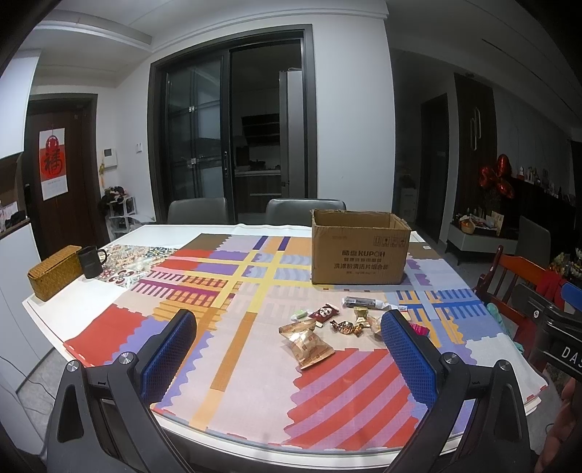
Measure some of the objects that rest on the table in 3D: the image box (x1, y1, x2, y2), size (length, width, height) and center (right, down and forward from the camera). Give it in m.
brown wrapped candy: [279, 319, 334, 370]; [0.068, 0.062, 0.040]; [0.027, 0.170, 0.337] m
brown wrapped candy: [330, 320, 366, 337]; [0.061, 0.015, 0.020]; [0.101, 0.166, 0.373] m

